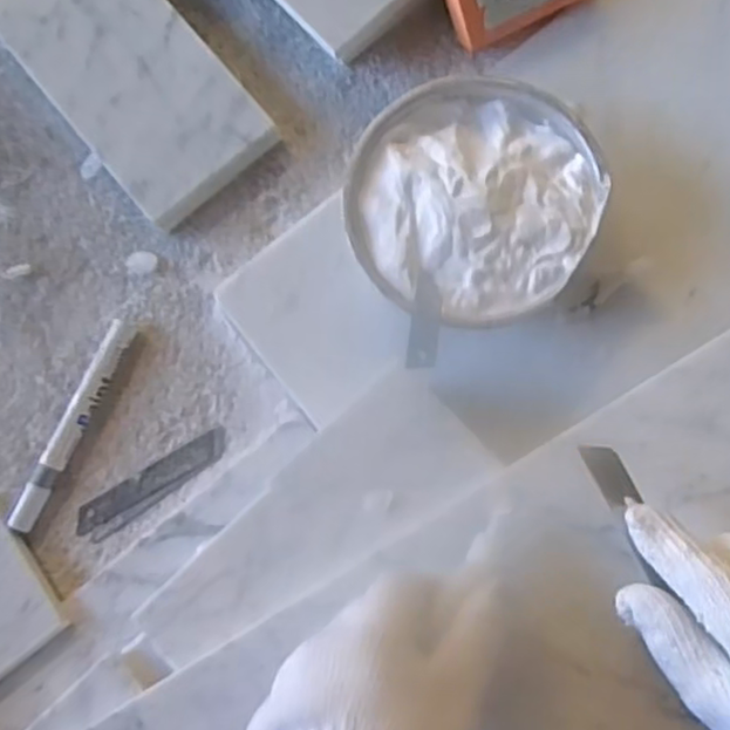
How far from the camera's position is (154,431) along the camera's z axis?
514 mm

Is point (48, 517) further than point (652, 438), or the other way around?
point (48, 517)

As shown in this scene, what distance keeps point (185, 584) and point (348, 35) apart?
1.122 ft

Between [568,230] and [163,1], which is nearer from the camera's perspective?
[568,230]

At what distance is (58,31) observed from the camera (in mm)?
544

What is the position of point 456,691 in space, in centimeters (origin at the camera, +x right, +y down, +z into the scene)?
(3.9, 13.9, 32.7)

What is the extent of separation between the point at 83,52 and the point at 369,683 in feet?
1.45

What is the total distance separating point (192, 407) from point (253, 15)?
0.27m

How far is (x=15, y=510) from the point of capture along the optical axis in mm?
503

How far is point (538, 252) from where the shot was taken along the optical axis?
438mm

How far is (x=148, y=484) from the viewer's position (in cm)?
50.8

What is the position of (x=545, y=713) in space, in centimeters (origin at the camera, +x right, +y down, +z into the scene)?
(9.2, 17.7, 38.7)

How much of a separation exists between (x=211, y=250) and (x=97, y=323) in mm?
89

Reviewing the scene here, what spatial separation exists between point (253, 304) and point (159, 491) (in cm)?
13.2

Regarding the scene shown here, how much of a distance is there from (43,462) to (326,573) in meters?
0.20

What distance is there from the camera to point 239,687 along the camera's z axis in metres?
0.41

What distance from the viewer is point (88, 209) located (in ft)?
1.79

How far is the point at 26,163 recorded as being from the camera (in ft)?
1.82

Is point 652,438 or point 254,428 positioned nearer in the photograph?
point 652,438

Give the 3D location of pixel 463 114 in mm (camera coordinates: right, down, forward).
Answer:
(59, -148, 468)

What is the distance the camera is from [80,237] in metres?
0.55
